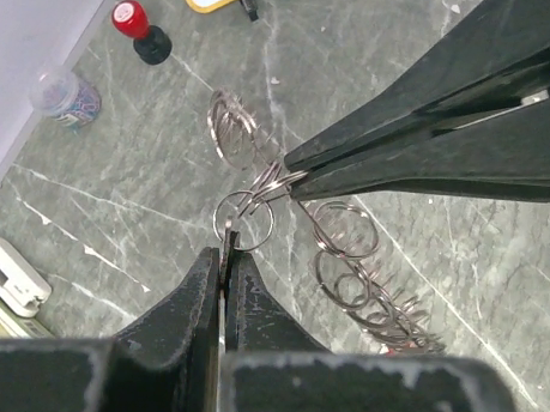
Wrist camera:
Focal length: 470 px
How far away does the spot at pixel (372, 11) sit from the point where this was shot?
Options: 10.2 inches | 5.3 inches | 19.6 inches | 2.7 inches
19.6 inches
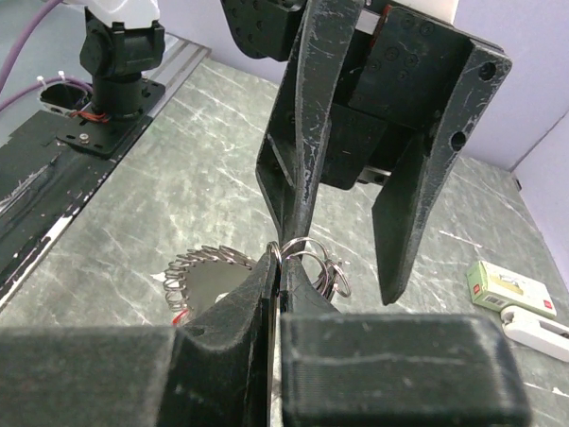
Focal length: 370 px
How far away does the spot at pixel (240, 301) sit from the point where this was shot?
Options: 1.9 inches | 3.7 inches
3.7 inches
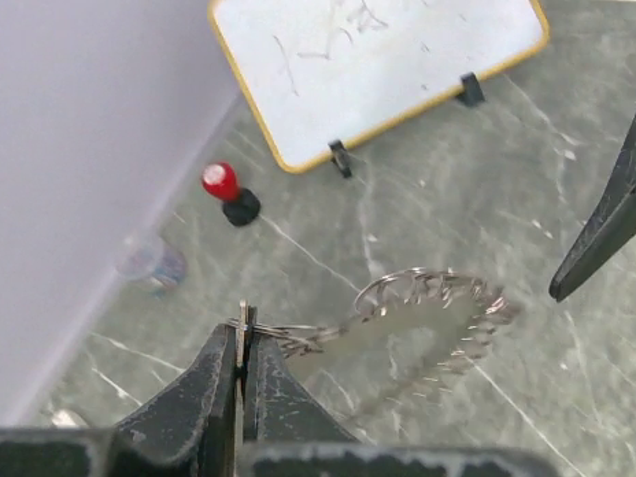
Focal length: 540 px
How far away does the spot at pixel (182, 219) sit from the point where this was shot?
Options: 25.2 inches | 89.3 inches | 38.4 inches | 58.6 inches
25.2 inches
